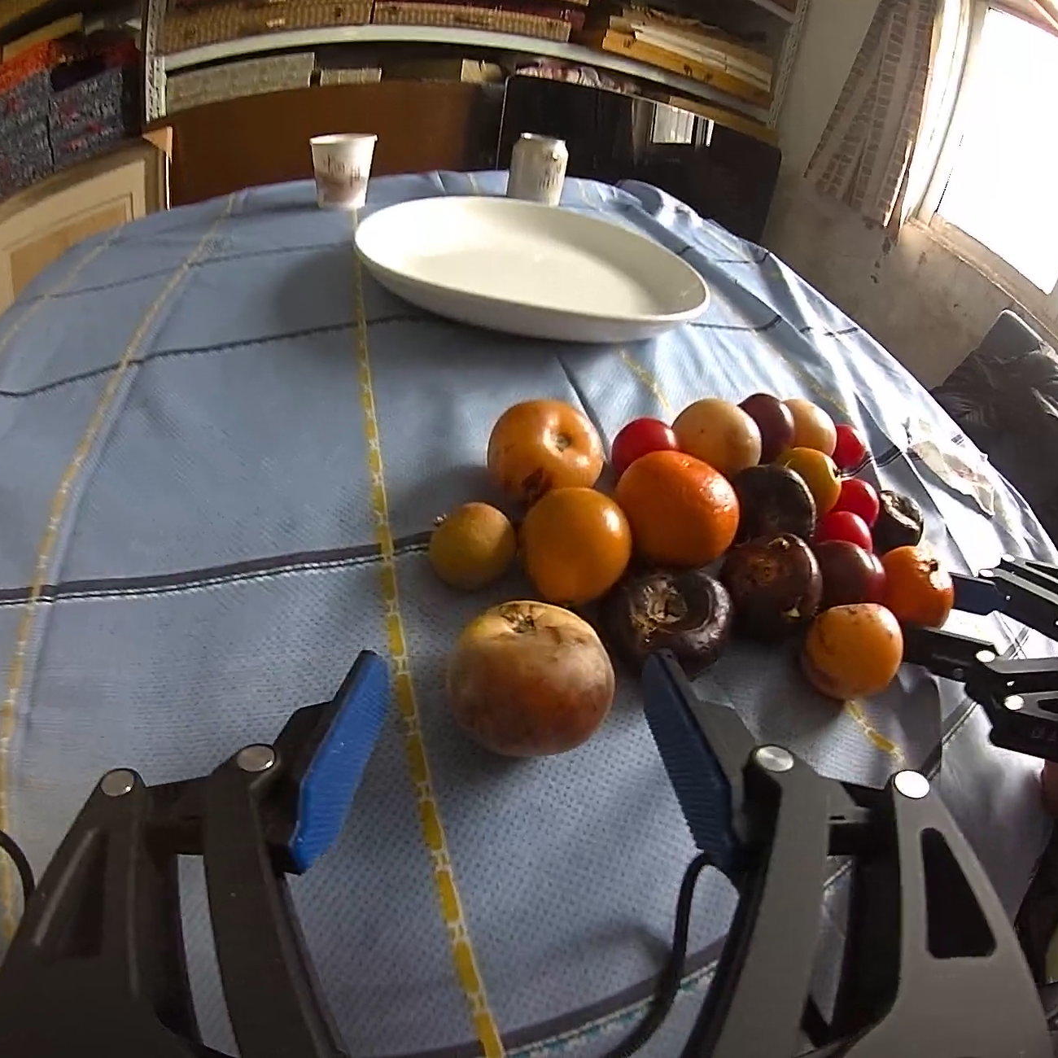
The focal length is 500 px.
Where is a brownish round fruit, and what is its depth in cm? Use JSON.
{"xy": [531, 681], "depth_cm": 11.4}
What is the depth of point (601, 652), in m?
0.127
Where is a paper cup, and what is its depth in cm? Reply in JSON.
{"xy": [342, 155], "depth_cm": 38.4}
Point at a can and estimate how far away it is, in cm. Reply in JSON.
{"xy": [536, 174], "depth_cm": 47.0}
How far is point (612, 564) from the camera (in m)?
0.159
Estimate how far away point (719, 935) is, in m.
0.094
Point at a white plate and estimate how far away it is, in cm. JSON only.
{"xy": [513, 266], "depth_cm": 35.2}
